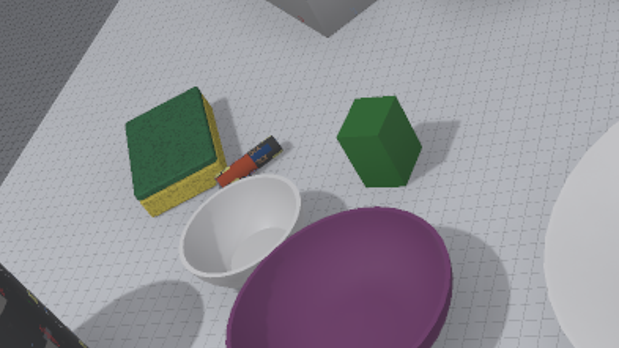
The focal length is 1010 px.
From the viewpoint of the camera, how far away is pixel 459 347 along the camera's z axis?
532mm

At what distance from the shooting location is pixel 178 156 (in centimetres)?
73.4

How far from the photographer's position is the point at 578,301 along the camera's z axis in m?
0.493

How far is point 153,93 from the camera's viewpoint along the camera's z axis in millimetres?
863
